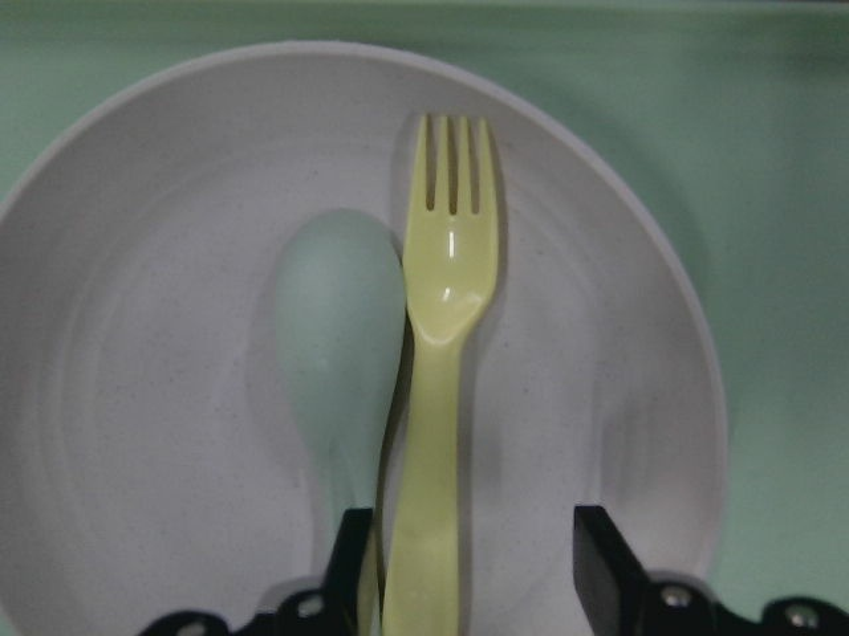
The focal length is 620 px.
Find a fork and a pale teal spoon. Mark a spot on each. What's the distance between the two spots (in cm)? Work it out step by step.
Fork: at (453, 237), depth: about 16.0 cm
Pale teal spoon: at (340, 278), depth: about 17.0 cm
Offset in the image plane: about 3.2 cm
Depth offset = 17.0 - 16.0 = 1.0 cm
Distance = sqrt(offset in the image plane^2 + depth offset^2) = sqrt(3.2^2 + 1.0^2) = 3.4 cm
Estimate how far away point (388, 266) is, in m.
0.169
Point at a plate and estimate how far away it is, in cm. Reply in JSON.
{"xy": [161, 493], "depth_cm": 18.7}
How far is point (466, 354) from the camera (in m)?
0.173
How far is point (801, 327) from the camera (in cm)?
16.8
